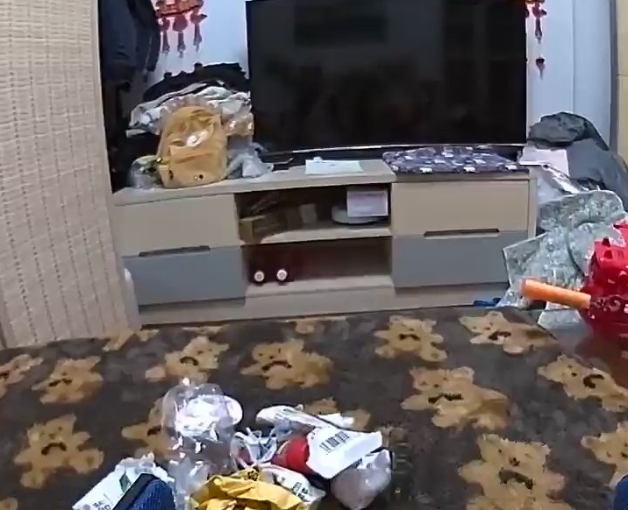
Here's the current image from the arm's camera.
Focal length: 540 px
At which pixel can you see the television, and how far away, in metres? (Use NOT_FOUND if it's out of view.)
(x=388, y=74), 1.98 m
